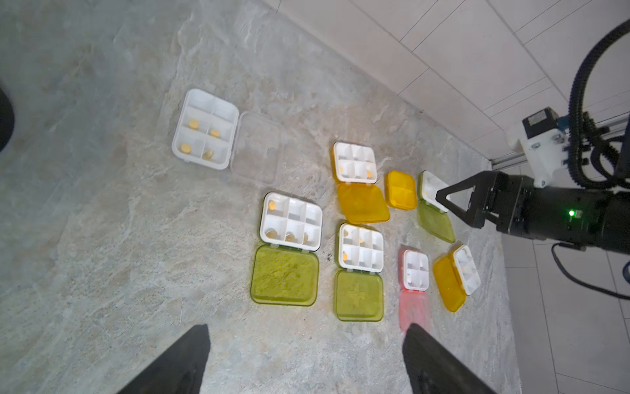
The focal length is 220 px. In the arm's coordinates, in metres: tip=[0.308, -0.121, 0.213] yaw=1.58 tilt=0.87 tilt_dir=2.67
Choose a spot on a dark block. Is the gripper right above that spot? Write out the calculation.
Dark block: pixel (540, 120)
Spot straight below the gripper: (225, 295)
Error right in the image: about 0.319 m
Error up in the image: about 0.196 m
Image right, in the arm's axes = (cos(yaw), sin(yaw)) = (cos(1.58), sin(1.58)) = (-0.009, 1.000)
Image up, in the arm's axes = (-sin(yaw), cos(yaw)) = (-1.000, -0.009)
Move = error right * image right + error up * image up = 0.319 * (-0.009, 1.000) + 0.196 * (-1.000, -0.009) = (-0.199, 0.317) m
Target = tip + move = (0.308, -0.121) + (-0.199, 0.317) = (0.109, 0.196) m
Length of the move = sqrt((-0.199)^2 + 0.317^2) = 0.374 m
Lined up (within 0.02 m)? 0.374 >= 0.02, so no
